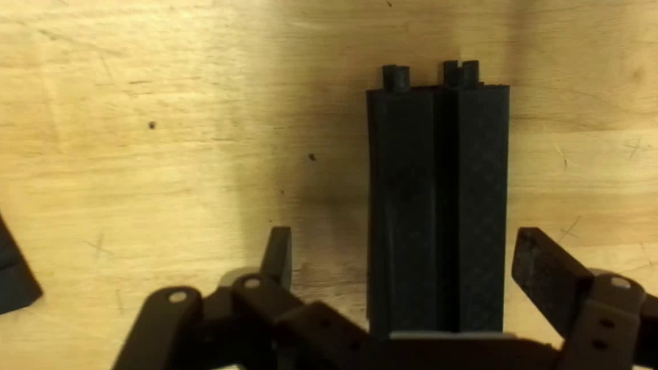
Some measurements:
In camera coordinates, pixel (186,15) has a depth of 22.4 cm.
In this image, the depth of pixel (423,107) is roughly 20.6 cm.
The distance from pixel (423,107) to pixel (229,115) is 10.9 cm.
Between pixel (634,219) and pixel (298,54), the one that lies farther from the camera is pixel (634,219).
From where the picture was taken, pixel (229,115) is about 23.9 cm away.
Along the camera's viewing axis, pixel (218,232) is 25.7 cm out.
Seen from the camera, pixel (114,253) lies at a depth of 25.6 cm.
